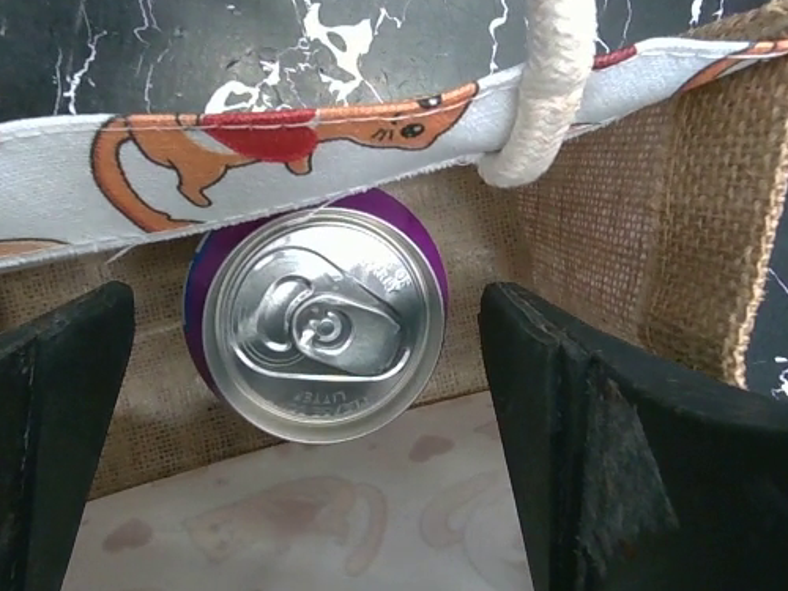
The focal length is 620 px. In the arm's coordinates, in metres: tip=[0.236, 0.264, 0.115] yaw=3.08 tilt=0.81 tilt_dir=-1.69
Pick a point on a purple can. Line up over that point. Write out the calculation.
Purple can: at (314, 306)
Where the gripper would land: (308, 294)
Offset right in the image ~ 0.001 m
Offset up in the image ~ -0.001 m
Image right, in the arm's axes = (cos(yaw), sin(yaw)) = (cos(3.08), sin(3.08)) = (-0.998, 0.062)
Image up, in the arm's axes = (-sin(yaw), cos(yaw)) = (-0.062, -0.998)
Move = offset right * image right + offset up * image up = 0.001 * (-0.998, 0.062) + (-0.001) * (-0.062, -0.998) = (-0.001, 0.001) m
Goal = tip + move = (0.236, 0.264) + (-0.001, 0.001) = (0.235, 0.265) m
Distance to move = sqrt((-0.001)**2 + 0.001**2) = 0.001 m
Already lined up (within 0.02 m)? 0.001 < 0.02, so yes
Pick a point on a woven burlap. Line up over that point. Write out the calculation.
Woven burlap: at (646, 230)
Where the gripper would land: (308, 294)
Offset right in the image ~ 0.072 m
Offset up in the image ~ 0.016 m
Image right, in the arm's axes = (cos(yaw), sin(yaw)) = (cos(3.08), sin(3.08)) = (-0.998, 0.062)
Image up, in the arm's axes = (-sin(yaw), cos(yaw)) = (-0.062, -0.998)
Move = offset right * image right + offset up * image up = 0.072 * (-0.998, 0.062) + 0.016 * (-0.062, -0.998) = (-0.073, -0.012) m
Goal = tip + move = (0.236, 0.264) + (-0.073, -0.012) = (0.163, 0.252) m
Distance to move = sqrt((-0.073)**2 + (-0.012)**2) = 0.074 m
Already lined up (within 0.02 m)? 0.074 >= 0.02, so no
